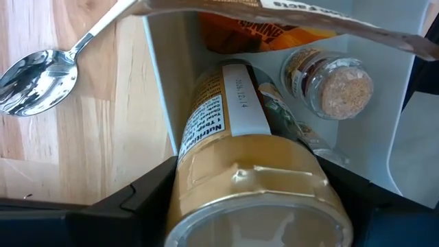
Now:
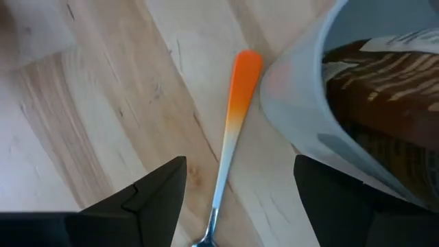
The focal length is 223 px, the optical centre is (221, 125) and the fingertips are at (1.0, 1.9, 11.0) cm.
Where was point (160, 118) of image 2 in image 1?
out of view
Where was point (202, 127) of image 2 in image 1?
out of view
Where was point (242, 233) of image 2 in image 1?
[104, 71]
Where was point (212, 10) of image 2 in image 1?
out of view
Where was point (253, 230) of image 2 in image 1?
[114, 76]
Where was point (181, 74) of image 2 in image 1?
out of view
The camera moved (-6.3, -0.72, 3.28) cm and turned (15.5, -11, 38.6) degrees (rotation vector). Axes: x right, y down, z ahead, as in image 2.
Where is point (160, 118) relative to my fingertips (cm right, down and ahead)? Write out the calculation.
Same point in image 1: out of view, so can't triangulate
Depth ≈ 12.6 cm
Right of the camera = (x - centre x) × depth / focal length = (160 - 221) × 12.6 / 223 = -3.4 cm
Down from the camera = (y - centre y) × depth / focal length = (118 - 125) × 12.6 / 223 = -0.4 cm
From the fingertips = (right, down, depth) - fingertips = (-3.4, -0.4, 12.6) - (1.0, 1.9, 11.0) = (-4.4, -2.3, 1.6) cm
Between the fingers? no
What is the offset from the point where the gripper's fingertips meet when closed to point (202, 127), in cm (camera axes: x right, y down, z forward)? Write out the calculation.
Same point in image 1: out of view, so can't triangulate
Depth ≈ 12.9 cm
Right of the camera = (x - centre x) × depth / focal length = (202 - 221) × 12.9 / 223 = -1.1 cm
Down from the camera = (y - centre y) × depth / focal length = (127 - 125) × 12.9 / 223 = 0.1 cm
From the fingertips = (right, down, depth) - fingertips = (-1.1, 0.1, 12.9) - (1.0, 1.9, 11.0) = (-2.1, -1.8, 1.9) cm
Between the fingers? no
